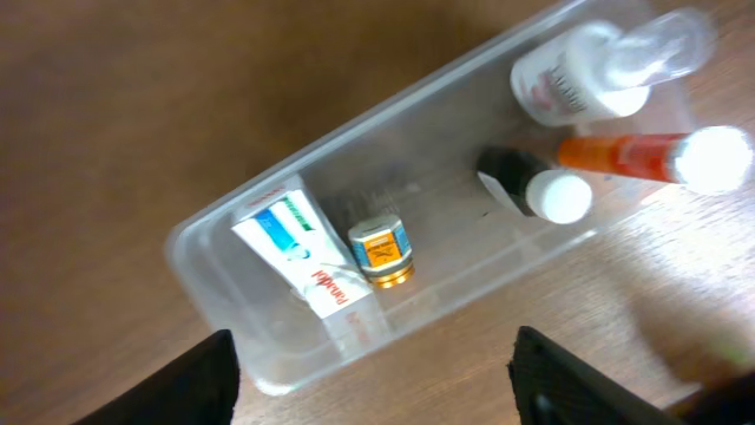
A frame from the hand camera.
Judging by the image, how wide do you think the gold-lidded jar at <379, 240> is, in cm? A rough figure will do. 4 cm
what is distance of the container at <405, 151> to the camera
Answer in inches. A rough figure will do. 13 in
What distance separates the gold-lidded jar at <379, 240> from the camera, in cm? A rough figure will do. 30 cm
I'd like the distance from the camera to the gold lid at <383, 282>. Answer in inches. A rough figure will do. 12 in
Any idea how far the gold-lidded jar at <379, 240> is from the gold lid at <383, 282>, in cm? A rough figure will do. 4 cm
